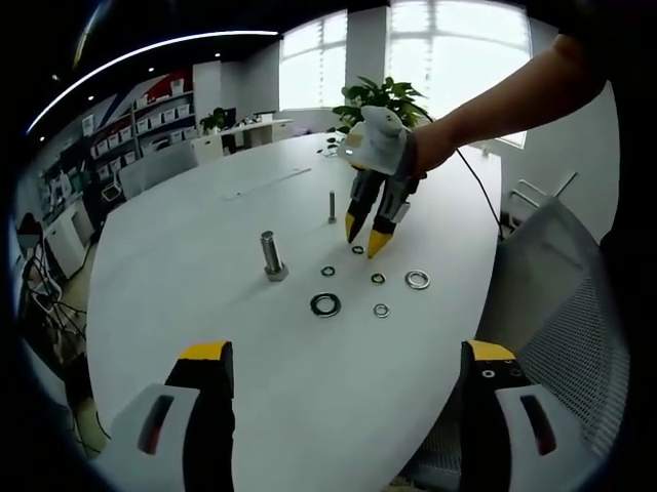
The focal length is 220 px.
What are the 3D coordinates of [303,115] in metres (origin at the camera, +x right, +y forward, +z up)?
(-0.621, 3.080, 2.273)

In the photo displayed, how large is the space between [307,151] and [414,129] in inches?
29.78

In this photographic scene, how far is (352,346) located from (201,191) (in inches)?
24.88

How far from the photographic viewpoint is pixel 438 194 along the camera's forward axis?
53.9cm

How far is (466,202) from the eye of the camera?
51.3 centimetres

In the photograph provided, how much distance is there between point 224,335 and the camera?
0.676 ft

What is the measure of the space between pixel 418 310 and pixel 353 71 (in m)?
3.23

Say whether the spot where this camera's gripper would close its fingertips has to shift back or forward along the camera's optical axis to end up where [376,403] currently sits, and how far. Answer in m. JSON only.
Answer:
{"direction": "forward", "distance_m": 0.042}

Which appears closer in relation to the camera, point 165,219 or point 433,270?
point 433,270

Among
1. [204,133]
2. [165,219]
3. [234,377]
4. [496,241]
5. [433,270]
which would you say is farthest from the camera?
[204,133]

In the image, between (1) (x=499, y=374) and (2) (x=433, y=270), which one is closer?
(1) (x=499, y=374)

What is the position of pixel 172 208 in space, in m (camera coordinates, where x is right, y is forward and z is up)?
(-0.478, 0.475, 0.121)

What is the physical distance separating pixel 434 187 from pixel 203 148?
231.5 centimetres

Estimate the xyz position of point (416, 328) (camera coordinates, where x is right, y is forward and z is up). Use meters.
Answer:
(0.085, 0.223, -0.087)

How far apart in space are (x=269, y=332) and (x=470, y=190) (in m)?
0.69

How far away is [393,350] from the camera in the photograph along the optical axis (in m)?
0.20

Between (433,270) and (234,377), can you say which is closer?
(234,377)

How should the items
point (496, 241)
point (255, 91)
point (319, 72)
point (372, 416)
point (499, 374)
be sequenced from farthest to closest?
point (255, 91)
point (319, 72)
point (496, 241)
point (372, 416)
point (499, 374)

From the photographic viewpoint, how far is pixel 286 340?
0.21 metres

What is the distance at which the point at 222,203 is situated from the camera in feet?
1.56

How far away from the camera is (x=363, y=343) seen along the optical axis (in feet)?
0.69

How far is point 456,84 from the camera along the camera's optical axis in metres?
1.63

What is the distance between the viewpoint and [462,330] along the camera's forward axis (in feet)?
0.71

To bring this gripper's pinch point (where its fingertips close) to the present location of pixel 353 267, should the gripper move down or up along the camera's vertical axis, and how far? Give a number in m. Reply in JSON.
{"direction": "up", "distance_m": 0.036}

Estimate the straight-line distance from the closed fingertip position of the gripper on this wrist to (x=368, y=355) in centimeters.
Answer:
9.8

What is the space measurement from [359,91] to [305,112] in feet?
9.42

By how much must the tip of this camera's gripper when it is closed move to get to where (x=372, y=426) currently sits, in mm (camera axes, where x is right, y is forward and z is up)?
(24, 24, -92)
